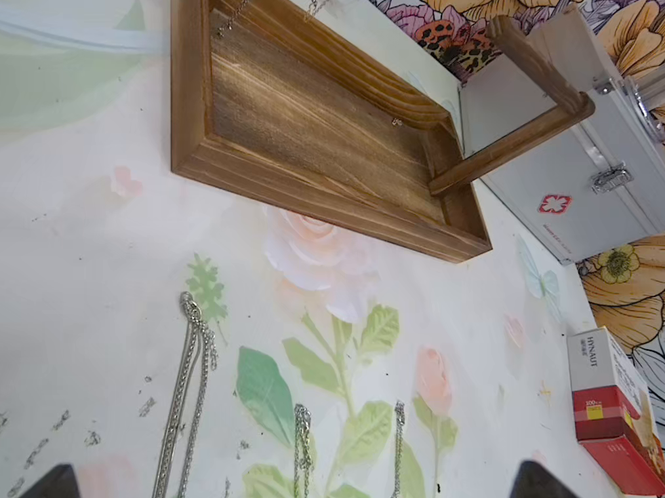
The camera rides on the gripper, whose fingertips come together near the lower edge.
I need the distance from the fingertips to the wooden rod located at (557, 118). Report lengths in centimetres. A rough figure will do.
38

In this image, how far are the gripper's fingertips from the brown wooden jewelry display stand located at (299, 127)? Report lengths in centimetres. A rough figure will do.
28

